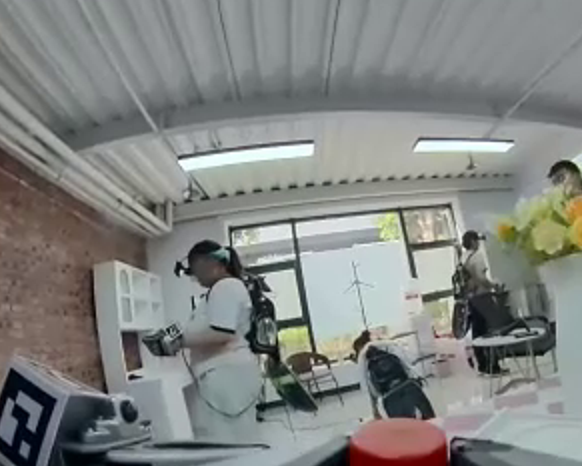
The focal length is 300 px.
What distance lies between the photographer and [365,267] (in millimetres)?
4244

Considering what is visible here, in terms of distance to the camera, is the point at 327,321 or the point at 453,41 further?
the point at 327,321

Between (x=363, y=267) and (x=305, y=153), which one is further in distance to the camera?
(x=363, y=267)

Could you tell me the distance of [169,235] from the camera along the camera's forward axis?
14.855ft

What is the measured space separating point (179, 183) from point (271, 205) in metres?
1.259

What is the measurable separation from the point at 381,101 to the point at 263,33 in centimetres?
118.6

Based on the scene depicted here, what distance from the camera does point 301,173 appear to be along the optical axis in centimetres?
417.4

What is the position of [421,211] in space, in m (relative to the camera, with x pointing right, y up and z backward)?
(1.968, 0.392, -4.407)

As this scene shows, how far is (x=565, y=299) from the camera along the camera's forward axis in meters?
0.284

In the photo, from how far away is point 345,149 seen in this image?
3.645m

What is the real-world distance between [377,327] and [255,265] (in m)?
1.972

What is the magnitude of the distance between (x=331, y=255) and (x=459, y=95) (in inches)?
106.46

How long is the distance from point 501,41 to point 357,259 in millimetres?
3193

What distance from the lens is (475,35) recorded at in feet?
6.338

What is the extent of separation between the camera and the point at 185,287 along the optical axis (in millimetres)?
4307

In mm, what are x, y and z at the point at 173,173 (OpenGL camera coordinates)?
(-1413, 719, -3776)

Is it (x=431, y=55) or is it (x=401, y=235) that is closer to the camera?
(x=431, y=55)

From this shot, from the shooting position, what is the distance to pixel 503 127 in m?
3.031

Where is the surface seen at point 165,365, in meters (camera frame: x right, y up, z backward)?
(-1.607, -1.516, -3.568)

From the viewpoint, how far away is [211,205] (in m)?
4.550

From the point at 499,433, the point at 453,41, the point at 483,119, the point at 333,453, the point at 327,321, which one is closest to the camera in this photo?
the point at 333,453

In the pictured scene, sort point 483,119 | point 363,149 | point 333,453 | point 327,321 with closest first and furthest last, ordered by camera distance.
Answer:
1. point 333,453
2. point 483,119
3. point 363,149
4. point 327,321

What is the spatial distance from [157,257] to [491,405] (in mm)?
4626
